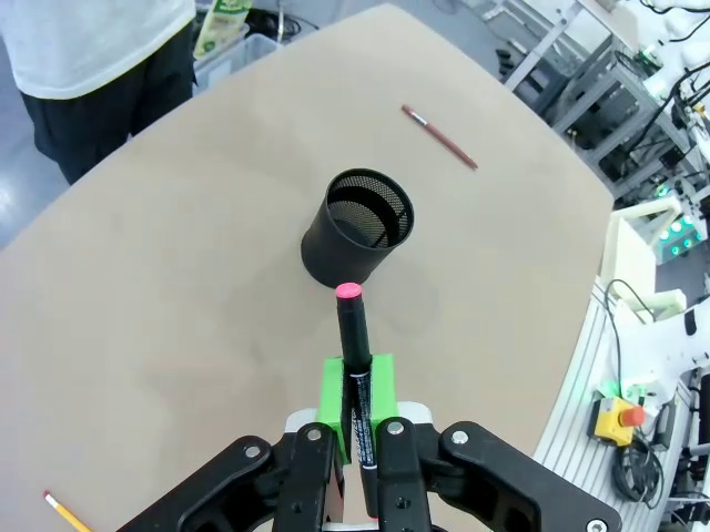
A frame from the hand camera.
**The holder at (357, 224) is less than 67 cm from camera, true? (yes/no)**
yes

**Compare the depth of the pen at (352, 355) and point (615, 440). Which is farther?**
point (615, 440)

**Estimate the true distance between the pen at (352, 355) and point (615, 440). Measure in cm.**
70.6

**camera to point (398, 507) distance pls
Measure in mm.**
79

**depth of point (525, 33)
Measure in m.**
2.931

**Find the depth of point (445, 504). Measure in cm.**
36.9

